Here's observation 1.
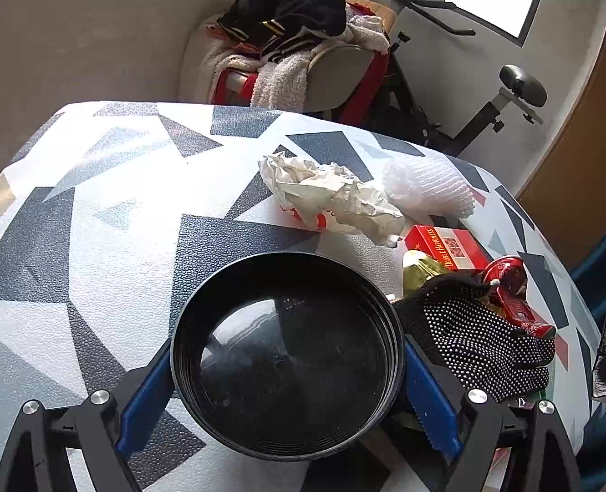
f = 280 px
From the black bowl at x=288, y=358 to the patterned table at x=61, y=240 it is 20.4 cm.
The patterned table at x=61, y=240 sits 16.6 cm from the camera.
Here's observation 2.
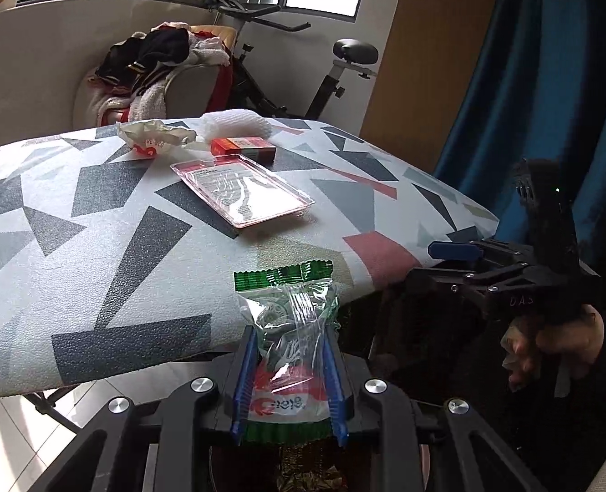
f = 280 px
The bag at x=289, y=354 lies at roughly 11.1 cm from the camera.
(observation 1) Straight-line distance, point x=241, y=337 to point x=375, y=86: 98.2 cm.
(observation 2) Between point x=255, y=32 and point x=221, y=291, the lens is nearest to point x=221, y=291.
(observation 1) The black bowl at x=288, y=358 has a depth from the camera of 12.0 cm.
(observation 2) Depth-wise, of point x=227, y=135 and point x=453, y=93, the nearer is point x=227, y=135.
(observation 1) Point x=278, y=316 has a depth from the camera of 13.2 cm.
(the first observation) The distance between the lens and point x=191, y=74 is 80.8 cm.
